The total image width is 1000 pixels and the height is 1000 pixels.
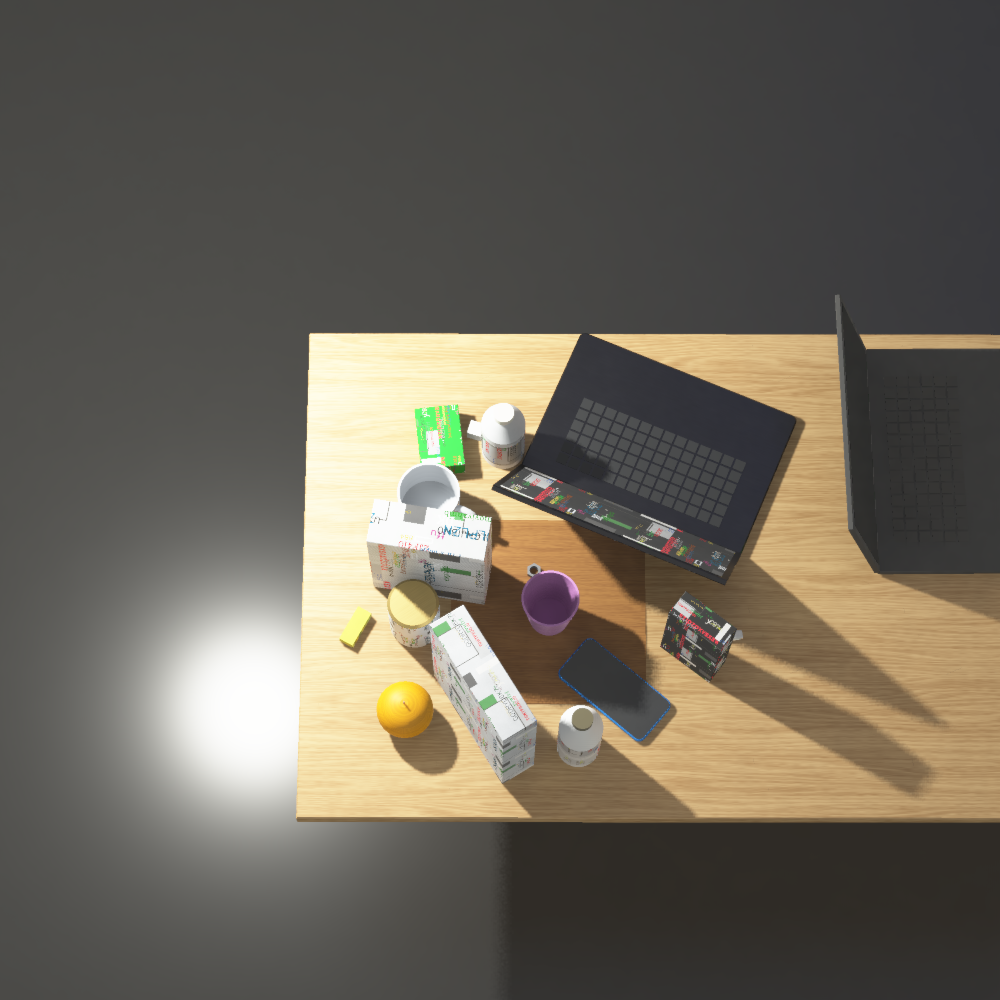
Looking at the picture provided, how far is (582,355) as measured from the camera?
361.0 cm

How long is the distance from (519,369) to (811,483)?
0.474m

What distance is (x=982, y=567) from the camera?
11.499 feet

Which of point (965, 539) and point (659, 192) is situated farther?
point (659, 192)

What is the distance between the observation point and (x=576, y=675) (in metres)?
3.452

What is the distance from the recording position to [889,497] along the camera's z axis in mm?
3539

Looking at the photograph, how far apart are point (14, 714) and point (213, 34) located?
1408mm

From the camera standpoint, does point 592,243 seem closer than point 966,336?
No

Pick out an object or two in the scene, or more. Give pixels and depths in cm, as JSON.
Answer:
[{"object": "laptop", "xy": [652, 458], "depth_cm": 355.8}, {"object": "box", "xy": [483, 694], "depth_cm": 316.8}]

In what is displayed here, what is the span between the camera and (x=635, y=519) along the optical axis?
136.48 inches

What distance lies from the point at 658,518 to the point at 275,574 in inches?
40.82

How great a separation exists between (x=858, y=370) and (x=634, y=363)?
0.340 m

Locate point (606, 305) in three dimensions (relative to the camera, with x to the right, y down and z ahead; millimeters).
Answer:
(202, -369, 4505)

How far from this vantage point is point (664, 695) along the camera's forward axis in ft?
11.330

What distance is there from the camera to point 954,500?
11.608 feet

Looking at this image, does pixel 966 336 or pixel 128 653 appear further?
pixel 128 653

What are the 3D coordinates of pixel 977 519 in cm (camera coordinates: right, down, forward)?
(70.9, 2.9, 352.9)

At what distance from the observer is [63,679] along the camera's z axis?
4268mm
